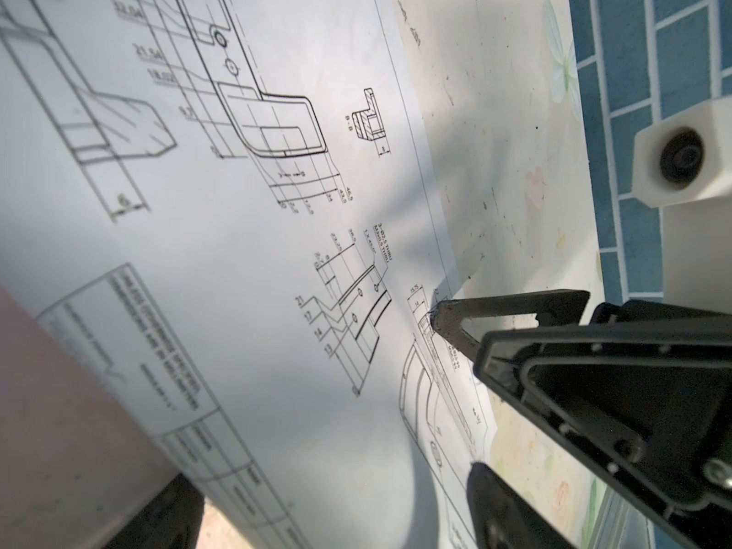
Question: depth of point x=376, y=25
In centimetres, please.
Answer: 14.9 cm

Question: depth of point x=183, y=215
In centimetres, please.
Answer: 7.7 cm

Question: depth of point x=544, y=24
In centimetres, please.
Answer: 29.7 cm

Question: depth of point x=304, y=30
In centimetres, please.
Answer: 11.9 cm

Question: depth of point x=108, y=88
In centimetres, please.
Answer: 6.9 cm

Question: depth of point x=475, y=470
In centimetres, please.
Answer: 9.2 cm

